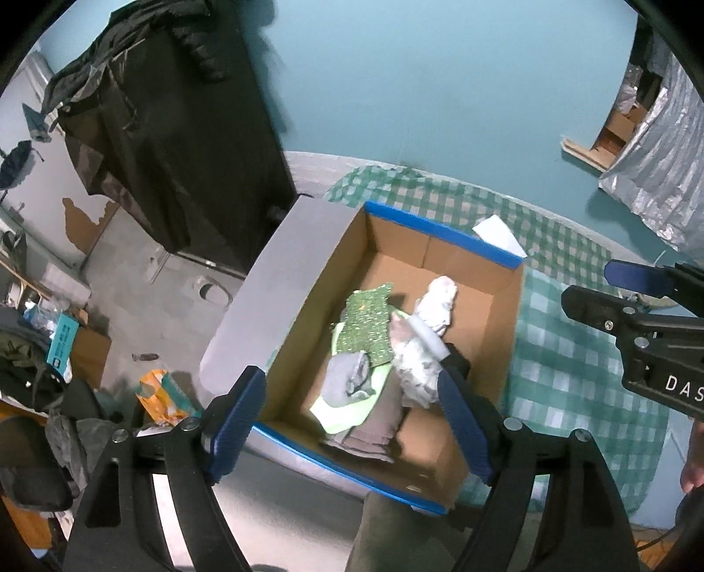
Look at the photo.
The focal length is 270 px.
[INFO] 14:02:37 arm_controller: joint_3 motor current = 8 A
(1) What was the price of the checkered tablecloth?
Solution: The photo cannot show that
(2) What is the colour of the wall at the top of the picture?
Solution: Light blue
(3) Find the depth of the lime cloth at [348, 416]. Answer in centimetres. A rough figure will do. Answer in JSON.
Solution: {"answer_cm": 28}
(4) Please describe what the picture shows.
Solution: The picture shows an open cardboard box holding several crumpled cloths beside a checkered tablecloth in a cluttered room, with dark gripper parts visible at the edges.
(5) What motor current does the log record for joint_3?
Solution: The log records a motor current of 8 A for joint_3.
